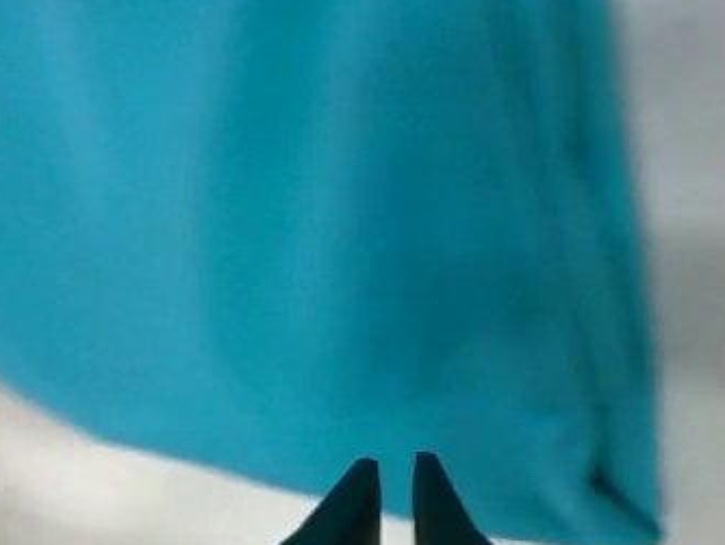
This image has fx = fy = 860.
Distance of point (346, 3) from the lens? -> 6.1 inches
depth of point (185, 3) -> 6.9 inches
Range to the teal shirt at (205, 140)? -> 7.1 inches
Point (515, 246) is how far from the camera? -> 6.2 inches
Please report the distance between the lens and point (53, 51). -> 8.0 inches
